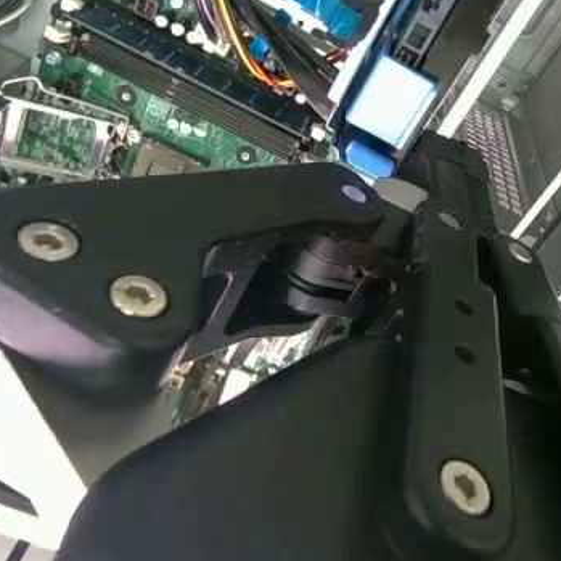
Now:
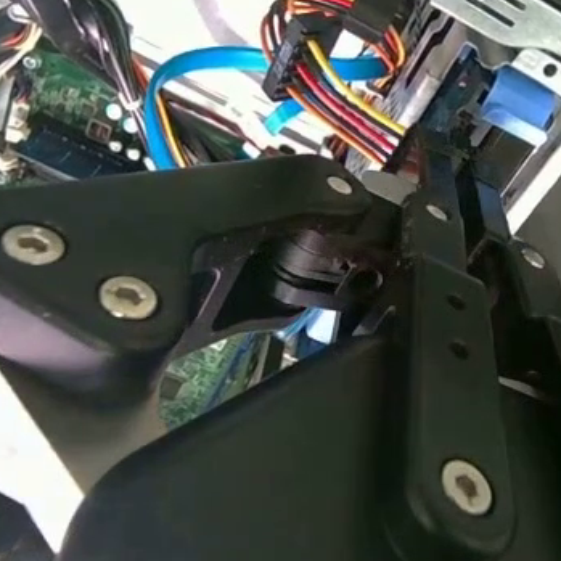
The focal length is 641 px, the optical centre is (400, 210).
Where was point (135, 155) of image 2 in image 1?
[180, 30]
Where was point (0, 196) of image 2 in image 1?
on the gripper
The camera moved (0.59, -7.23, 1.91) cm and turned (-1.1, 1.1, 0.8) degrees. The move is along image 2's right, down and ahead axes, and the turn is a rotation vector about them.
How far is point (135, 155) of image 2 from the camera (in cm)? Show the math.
In image 1: (180, 30)
Lens distortion: small
With the camera's turn undone = (180, 30) rotated by (1.1, -1.1, -0.8) degrees = (162, 19)
Parallax in y = 19 - 155 = -136 px
Pixels from centre = 19 - 210 = -191 px
Depth = (focal length * move down - pixels from centre * move ahead) / parallax = (641 * (-7.23) - (-191) * 1.91) / (-136) = (-4634.43 - (-364.81)) / (-136) = -4269.62 / (-136) = 31.4 cm
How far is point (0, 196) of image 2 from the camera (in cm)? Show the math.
In image 1: it moves with the camera, so can't triangulate
Depth ~ 7.2 cm
